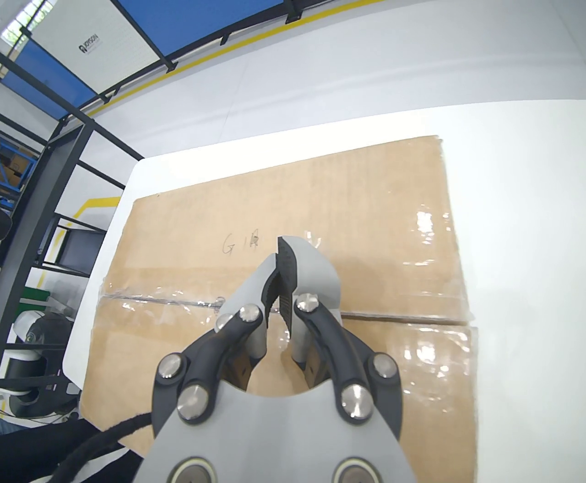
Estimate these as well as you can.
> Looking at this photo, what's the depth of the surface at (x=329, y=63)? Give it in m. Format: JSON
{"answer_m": 1.379}
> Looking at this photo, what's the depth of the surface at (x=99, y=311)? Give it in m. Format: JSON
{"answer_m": 0.227}
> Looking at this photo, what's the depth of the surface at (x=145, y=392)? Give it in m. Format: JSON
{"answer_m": 0.172}
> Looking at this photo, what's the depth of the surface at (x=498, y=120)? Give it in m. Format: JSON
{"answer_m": 0.271}
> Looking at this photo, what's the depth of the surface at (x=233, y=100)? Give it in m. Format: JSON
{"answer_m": 1.661}
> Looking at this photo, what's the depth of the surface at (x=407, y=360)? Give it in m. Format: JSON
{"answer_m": 0.112}
